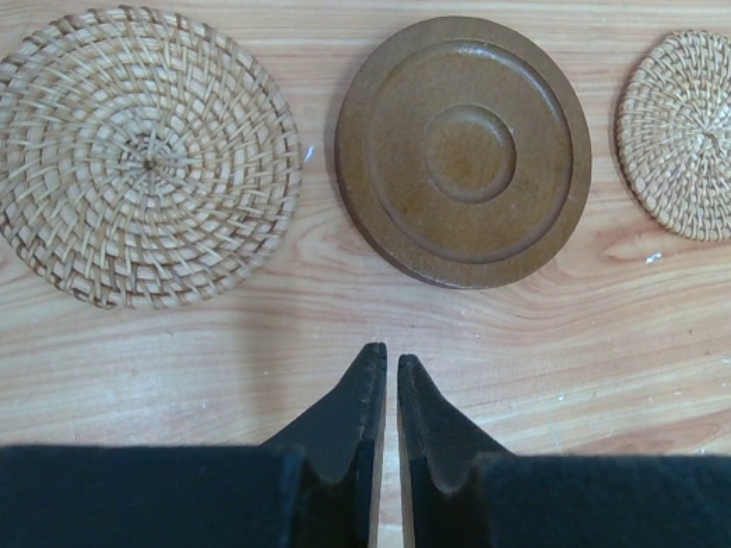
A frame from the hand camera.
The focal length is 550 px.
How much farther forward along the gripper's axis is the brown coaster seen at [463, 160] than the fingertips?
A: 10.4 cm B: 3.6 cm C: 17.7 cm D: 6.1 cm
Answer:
A: 10.4 cm
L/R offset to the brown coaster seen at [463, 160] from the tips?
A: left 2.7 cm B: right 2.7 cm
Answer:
B: right 2.7 cm
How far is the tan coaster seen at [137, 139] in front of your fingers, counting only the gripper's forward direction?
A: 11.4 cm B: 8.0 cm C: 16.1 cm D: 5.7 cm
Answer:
B: 8.0 cm
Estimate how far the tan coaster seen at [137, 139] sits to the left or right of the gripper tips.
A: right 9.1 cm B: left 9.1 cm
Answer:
B: left 9.1 cm
